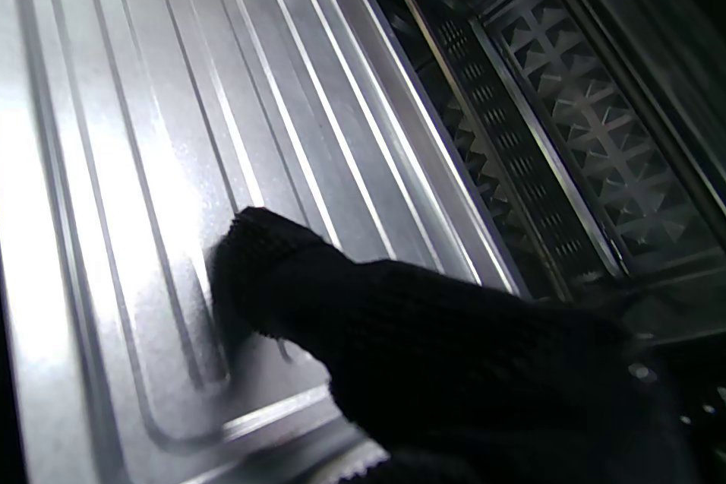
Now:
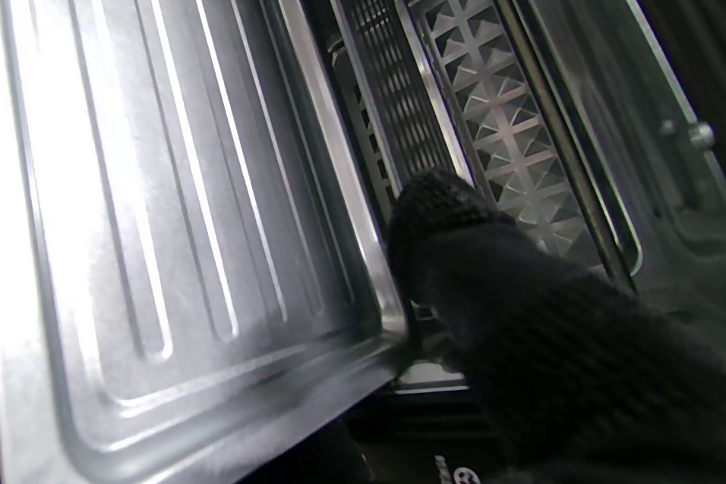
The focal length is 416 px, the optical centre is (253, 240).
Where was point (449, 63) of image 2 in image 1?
[532, 73]
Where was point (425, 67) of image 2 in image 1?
[508, 77]
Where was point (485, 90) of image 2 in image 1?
[572, 93]
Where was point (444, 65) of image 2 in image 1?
[527, 75]
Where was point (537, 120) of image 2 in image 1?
[630, 116]
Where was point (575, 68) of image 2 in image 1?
[663, 64]
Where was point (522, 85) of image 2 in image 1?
[609, 85]
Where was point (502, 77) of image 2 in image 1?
[587, 79]
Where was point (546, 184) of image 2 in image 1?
[648, 175]
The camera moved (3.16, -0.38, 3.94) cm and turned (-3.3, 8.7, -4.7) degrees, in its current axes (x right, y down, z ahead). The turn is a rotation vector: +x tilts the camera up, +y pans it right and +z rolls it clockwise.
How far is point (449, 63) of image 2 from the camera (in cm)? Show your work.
Same point in image 1: (532, 73)
Lens distortion: small
With the camera's turn undone = (532, 73) rotated by (3.3, -8.7, 4.7) degrees = (466, 80)
Parallax in x = 466 - 449 = 17 px
Pixels from centre = 466 - 253 = 213 px
Depth = (focal length · move right - pixels from centre · move ahead) / parallax = (416 · 3.16 - 213 · 3.94) / 17 = (1314.56 - 839.22) / 17 = 475.34 / 17 = 28.0 cm
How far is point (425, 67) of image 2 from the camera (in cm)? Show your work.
Same point in image 1: (508, 77)
Lens distortion: small
With the camera's turn undone = (508, 77) rotated by (3.3, -8.7, 4.7) degrees = (445, 81)
Parallax in x = 445 - 425 = 20 px
Pixels from centre = 445 - 253 = 192 px
Depth = (focal length · move right - pixels from centre · move ahead) / parallax = (416 · 3.16 - 192 · 3.94) / 20 = (1314.56 - 756.48) / 20 = 558.08 / 20 = 27.9 cm
